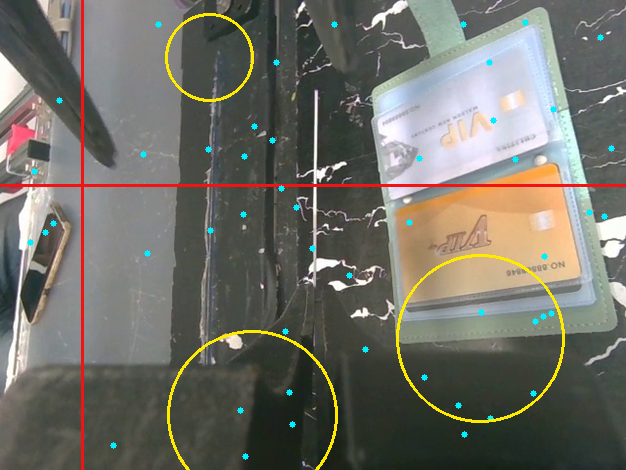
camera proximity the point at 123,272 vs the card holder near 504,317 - The card holder near 504,317
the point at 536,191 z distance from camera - 19.5 cm
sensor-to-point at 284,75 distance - 33.9 cm
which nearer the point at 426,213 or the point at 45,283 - The point at 426,213
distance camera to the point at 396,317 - 23.8 cm
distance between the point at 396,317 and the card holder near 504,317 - 5.9 cm
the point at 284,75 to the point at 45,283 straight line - 47.7 cm
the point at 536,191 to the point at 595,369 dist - 8.2 cm
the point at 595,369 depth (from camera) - 17.8 cm
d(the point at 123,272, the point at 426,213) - 36.0 cm
